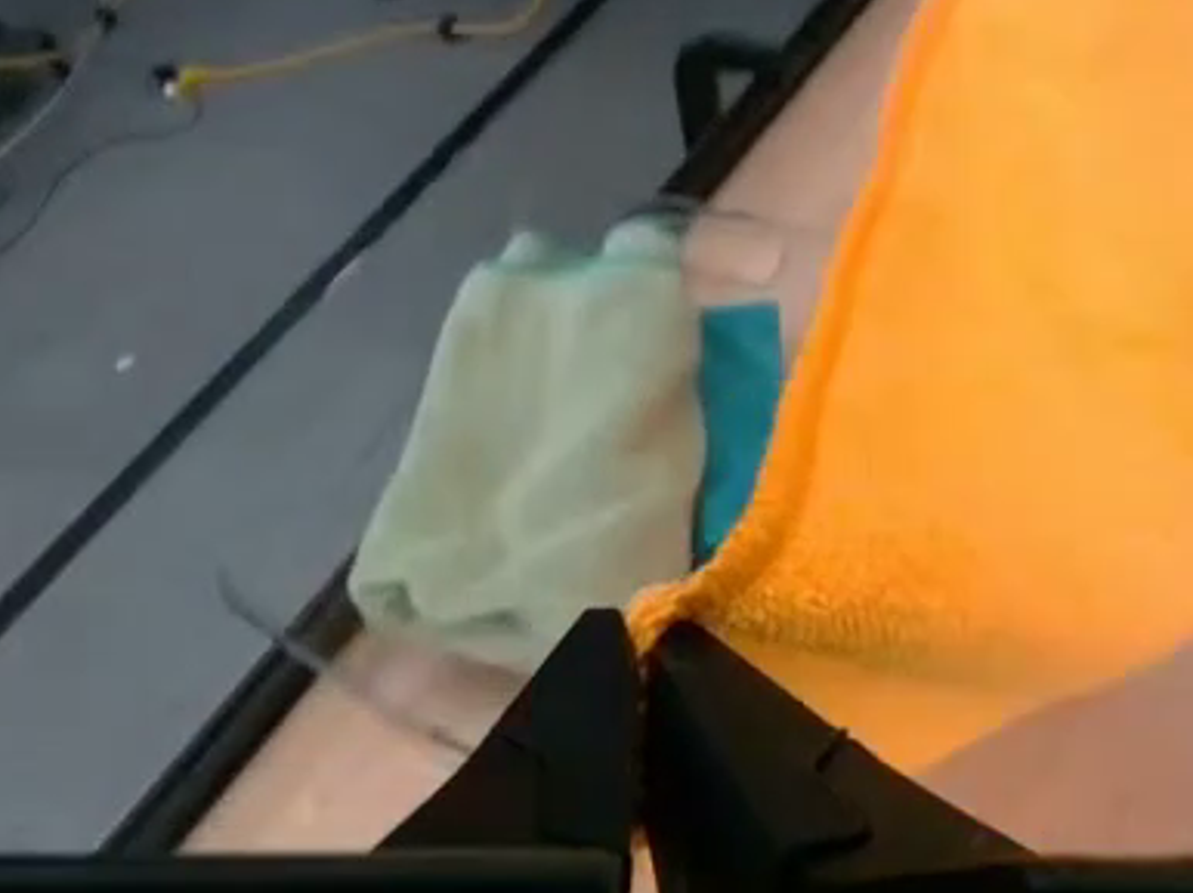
How long is the pale sage green towel at pixel x=526, y=526 in reality, in centimeters? Roughly is fine. Don't use digits.

Twenty centimetres

Give me the depth of the teal blue towel at pixel x=740, y=369. Answer in centimeters. Roughly is fine. Don't use digits.

Forty-four centimetres

Range to the pale sage green towel at pixel x=526, y=526, in centimeters? Roughly is fine. Don't use digits.

Forty centimetres

